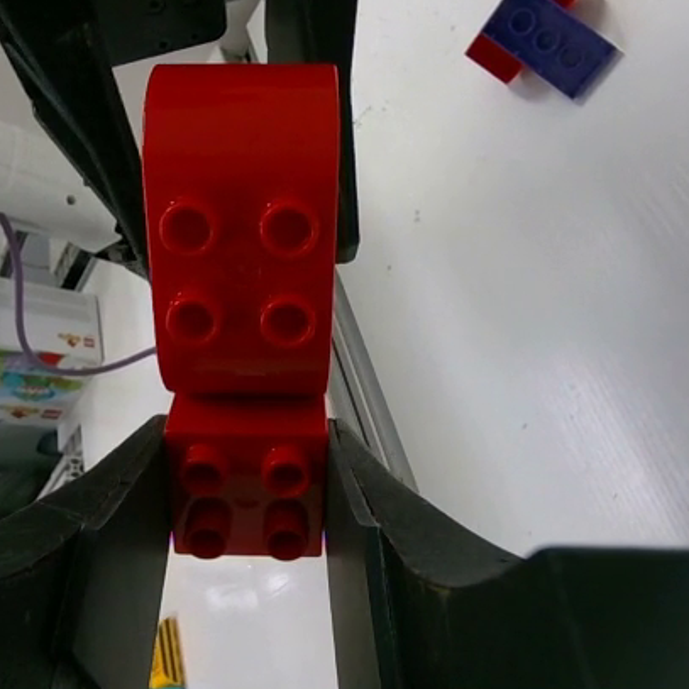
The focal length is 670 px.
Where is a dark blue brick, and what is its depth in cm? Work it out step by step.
Pixel: (552, 43)
Edge pixels: (501, 5), (596, 75)
Apparent size = sqrt((596 - 501)^2 + (75 - 5)^2) = 118 px
Real size: about 6.3 cm
Distance = focal length * real size / apparent size = 670 * 6.3 / 118 = 35.8 cm
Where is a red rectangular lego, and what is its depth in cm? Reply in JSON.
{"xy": [248, 457], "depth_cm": 12.6}
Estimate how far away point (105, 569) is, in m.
0.085
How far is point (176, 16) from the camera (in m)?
0.182
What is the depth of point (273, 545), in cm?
13.3
